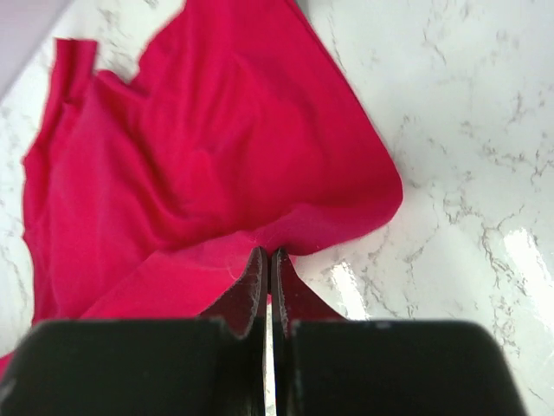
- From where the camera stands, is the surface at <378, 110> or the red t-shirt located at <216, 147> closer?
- The surface at <378, 110> is in front.
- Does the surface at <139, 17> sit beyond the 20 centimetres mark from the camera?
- Yes
